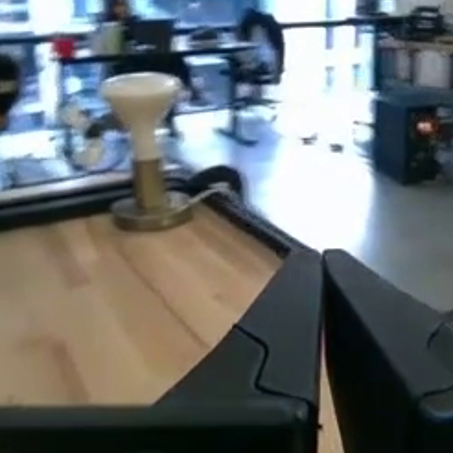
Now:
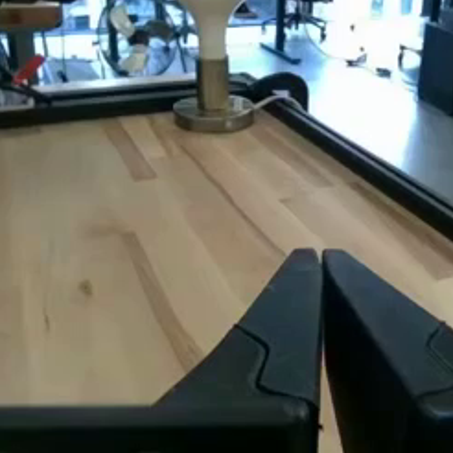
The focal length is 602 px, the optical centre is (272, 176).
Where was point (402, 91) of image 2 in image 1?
[357, 164]
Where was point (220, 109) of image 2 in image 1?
[157, 207]
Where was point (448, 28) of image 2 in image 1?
[393, 101]
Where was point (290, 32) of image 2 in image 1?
[243, 114]
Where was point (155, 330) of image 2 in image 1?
hidden
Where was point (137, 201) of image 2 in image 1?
[70, 309]
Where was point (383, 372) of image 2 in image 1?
on the gripper
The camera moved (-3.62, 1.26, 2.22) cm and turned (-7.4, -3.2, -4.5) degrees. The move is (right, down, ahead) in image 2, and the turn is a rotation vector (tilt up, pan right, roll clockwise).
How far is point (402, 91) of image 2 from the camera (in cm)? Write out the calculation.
Same point in image 1: (357, 164)
Lens distortion: small
Without the rotation = (357, 164) rotated by (7.4, 3.2, 4.5) degrees = (396, 93)
Shift in x = 396 − 402 = -6 px, too small to triangulate
Depth by eye ≈ 405.0 cm
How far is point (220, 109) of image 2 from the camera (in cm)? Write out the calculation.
Same point in image 1: (157, 207)
Lens distortion: small
Without the rotation = (157, 207) rotated by (7.4, 3.2, 4.5) degrees = (192, 121)
Shift in x = 192 − 220 = -28 px
Pixels from centre = 192 − 272 = -80 px
Depth = (focal length × move right − pixels from centre × move ahead) ÷ shift = (602 × (-3.62) − (-80) × 2.22) ÷ (-28) = (-2179.24 − (-177.6)) ÷ (-28) = -2001.64 ÷ (-28) = 71.5 cm
